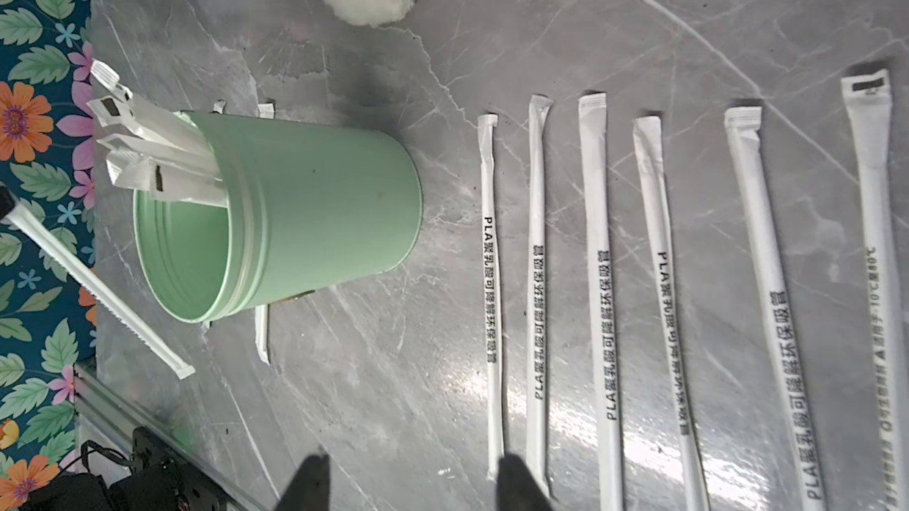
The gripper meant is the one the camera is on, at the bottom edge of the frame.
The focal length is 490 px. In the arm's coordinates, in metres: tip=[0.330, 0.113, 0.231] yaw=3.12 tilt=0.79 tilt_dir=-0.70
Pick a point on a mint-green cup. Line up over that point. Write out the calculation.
Mint-green cup: pixel (317, 223)
Spot straight below the gripper: (398, 483)
Error right in the image: about -0.150 m
Error up in the image: about 0.038 m
Image right, in the arm's axes = (cos(yaw), sin(yaw)) = (cos(3.12), sin(3.12)) = (-1.000, 0.022)
Image up, in the arm's axes = (-sin(yaw), cos(yaw)) = (-0.022, -1.000)
Move = error right * image right + error up * image up = -0.150 * (-1.000, 0.022) + 0.038 * (-0.022, -1.000) = (0.149, -0.041) m
Target = tip + move = (0.330, 0.113) + (0.149, -0.041) = (0.479, 0.072) m
Distance to move = sqrt(0.149^2 + (-0.041)^2) = 0.155 m
Lined up to begin with (within 0.02 m)? 0.155 >= 0.02, so no
